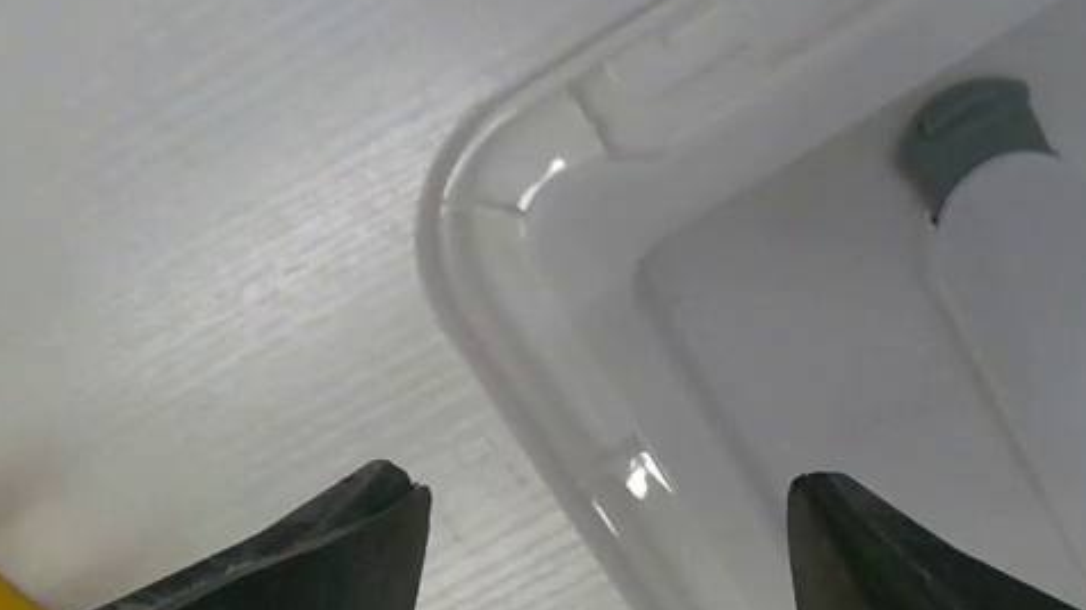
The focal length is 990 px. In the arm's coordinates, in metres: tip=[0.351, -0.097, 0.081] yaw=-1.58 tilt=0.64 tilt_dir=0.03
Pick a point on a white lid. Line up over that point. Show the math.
White lid: at (561, 401)
Where the gripper would land: (616, 369)
Gap right in the image ≈ -0.012 m
Gap up in the image ≈ -0.008 m
Image right, in the arm's axes = (cos(yaw), sin(yaw)) = (cos(-1.58), sin(-1.58)) = (-0.009, -1.000)
Image up, in the arm's axes = (-sin(yaw), cos(yaw)) = (1.000, -0.009)
Move = gap right × image right + gap up × image up = -0.012 × (-0.009, -1.000) + (-0.008) × (1.000, -0.009) = (-0.008, 0.012) m
New position = tip + move = (0.351, -0.097) + (-0.008, 0.012) = (0.343, -0.085) m
Distance to move = √((-0.008)² + 0.012²) = 0.014 m
Lined up before the move (within 0.02 m)? 0.014 < 0.02, so yes
